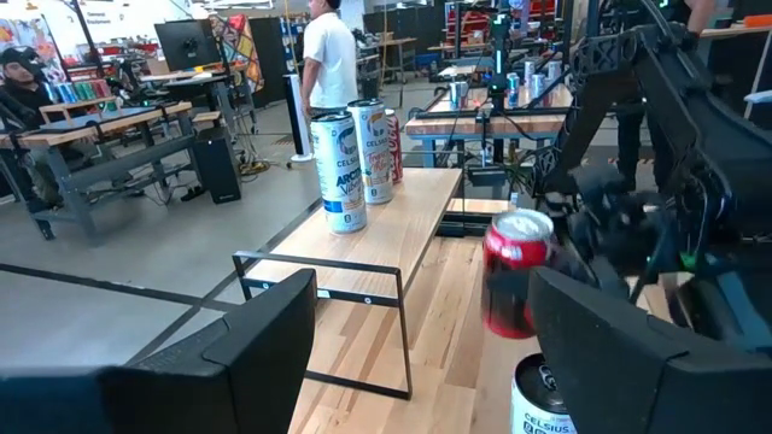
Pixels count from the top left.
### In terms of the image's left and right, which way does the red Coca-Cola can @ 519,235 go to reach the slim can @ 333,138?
left

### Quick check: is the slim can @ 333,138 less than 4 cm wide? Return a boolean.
false

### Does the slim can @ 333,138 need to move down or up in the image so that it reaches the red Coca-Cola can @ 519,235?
down

